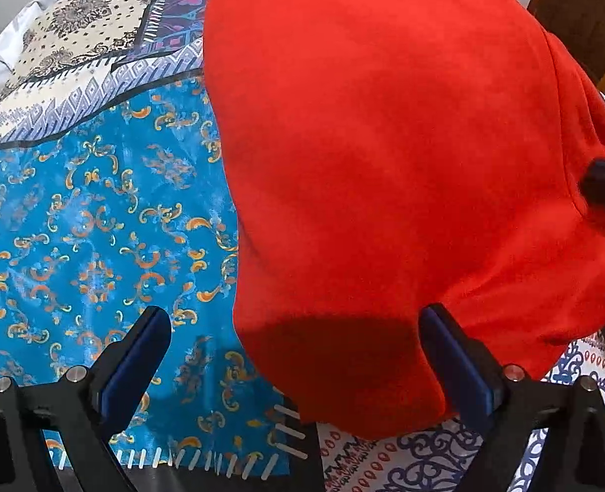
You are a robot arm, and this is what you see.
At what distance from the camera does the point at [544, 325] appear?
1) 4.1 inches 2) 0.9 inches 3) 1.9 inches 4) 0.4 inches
1) 4.1 inches
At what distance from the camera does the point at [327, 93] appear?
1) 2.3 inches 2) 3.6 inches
2) 3.6 inches
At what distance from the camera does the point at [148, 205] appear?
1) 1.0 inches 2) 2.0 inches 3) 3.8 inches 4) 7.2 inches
4) 7.2 inches
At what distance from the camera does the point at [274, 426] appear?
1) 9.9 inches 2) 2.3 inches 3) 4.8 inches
3) 4.8 inches
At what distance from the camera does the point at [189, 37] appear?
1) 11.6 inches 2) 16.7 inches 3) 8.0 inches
3) 8.0 inches
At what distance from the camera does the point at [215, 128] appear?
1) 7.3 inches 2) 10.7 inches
1) 7.3 inches
